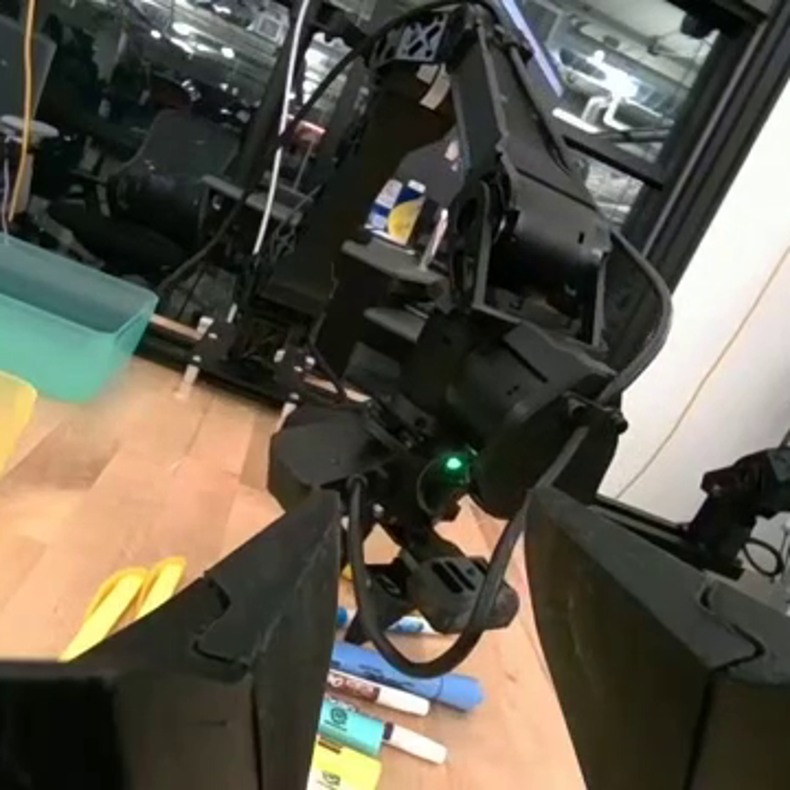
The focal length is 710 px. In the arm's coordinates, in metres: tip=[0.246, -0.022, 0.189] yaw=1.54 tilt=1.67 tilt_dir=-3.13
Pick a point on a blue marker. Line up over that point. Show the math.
Blue marker: pixel (455, 692)
Where the gripper would land: below the image
Offset right in the image ≈ 0.120 m
Offset up in the image ≈ 0.252 m
Image right, in the arm's axes = (cos(yaw), sin(yaw)) = (cos(1.54), sin(1.54)) = (0.031, 1.000)
Image up, in the arm's axes = (-sin(yaw), cos(yaw)) = (-1.000, 0.031)
Move = offset right × image right + offset up × image up = 0.120 × (0.031, 1.000) + 0.252 × (-1.000, 0.031) = (-0.248, 0.128) m
Goal = tip + move = (0.246, -0.022) + (-0.248, 0.128) = (-0.002, 0.106) m
Length of the move = √((-0.248)² + 0.128²) = 0.279 m
Lined up before the move (within 0.02 m)? 0.279 ≥ 0.02, so no
